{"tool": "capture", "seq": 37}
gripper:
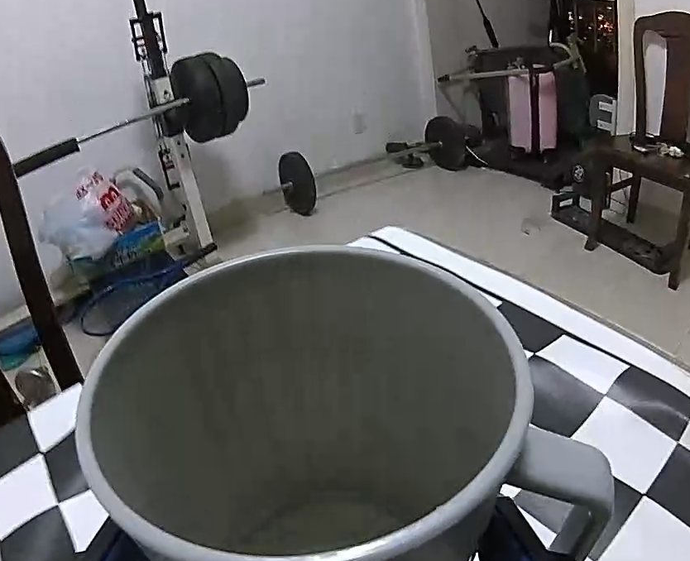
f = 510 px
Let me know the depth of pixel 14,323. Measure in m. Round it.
1.6 m
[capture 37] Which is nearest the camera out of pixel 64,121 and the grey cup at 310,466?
The grey cup at 310,466
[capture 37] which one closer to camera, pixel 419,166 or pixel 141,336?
Pixel 141,336
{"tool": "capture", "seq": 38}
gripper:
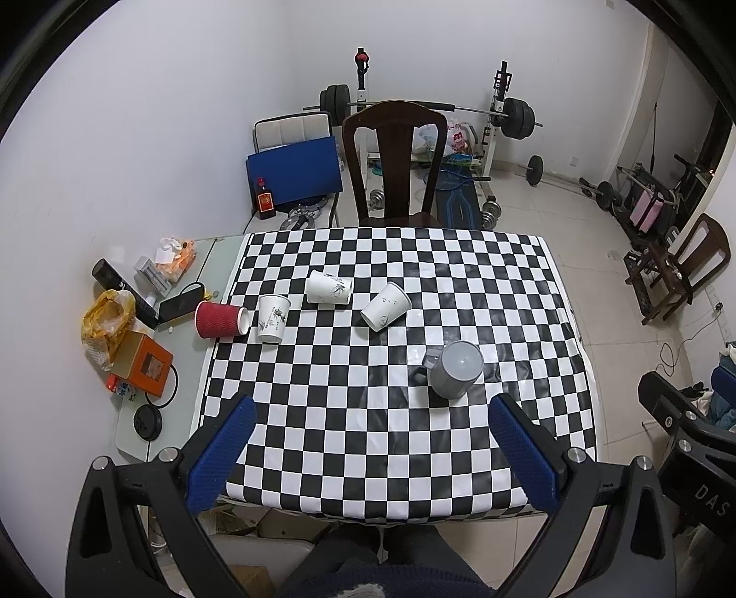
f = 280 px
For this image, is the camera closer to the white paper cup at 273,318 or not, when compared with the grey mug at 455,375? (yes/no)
No
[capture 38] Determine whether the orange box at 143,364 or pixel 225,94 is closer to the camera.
The orange box at 143,364
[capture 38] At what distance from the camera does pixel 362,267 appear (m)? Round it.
0.6 m
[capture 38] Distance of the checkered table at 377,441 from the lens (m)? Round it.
0.4 m
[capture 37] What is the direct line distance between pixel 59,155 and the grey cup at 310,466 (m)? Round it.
1.5 m
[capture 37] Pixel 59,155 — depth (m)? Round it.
1.3 m
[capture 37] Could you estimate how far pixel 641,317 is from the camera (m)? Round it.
1.4 m
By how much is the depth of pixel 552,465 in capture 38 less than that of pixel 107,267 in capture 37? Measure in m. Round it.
1.4 m
